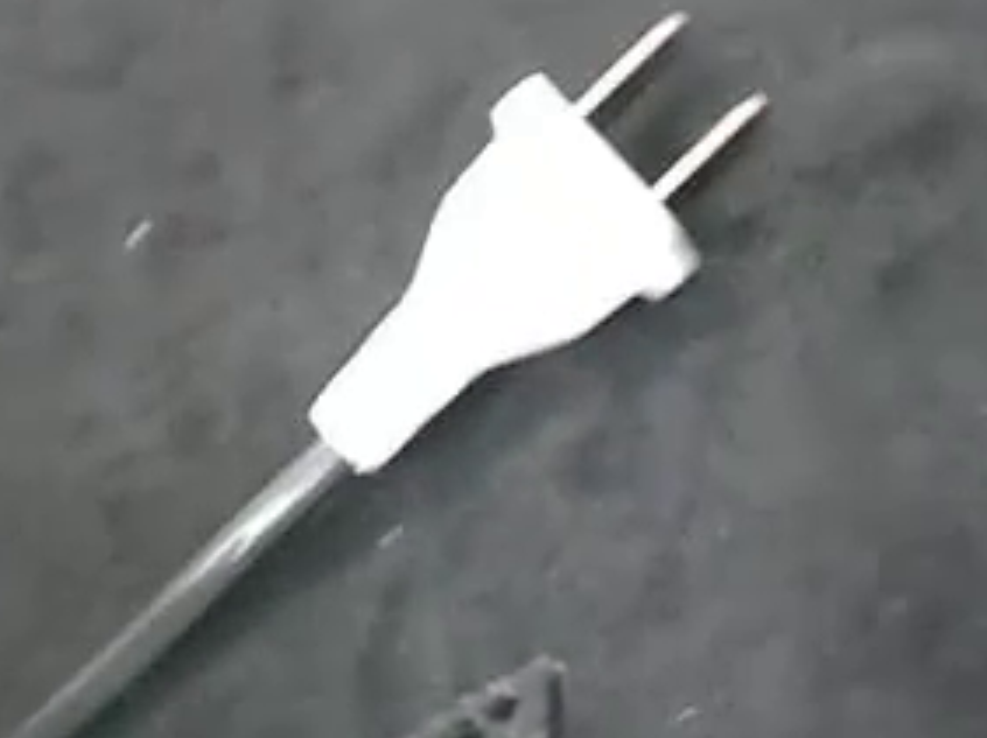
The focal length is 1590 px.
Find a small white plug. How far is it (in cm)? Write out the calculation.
Pixel: (551, 236)
Opposite edges: (455, 180), (599, 324)
Apparent size = √((599 - 455)² + (324 - 180)²) = 204 px
Physical size ≈ 2.1 cm
Distance from the camera = focal length × physical size / apparent size = 1590 × 2.1 / 204 = 16.4 cm
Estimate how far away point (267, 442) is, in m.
0.173
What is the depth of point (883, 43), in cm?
16.1
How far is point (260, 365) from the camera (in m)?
0.175
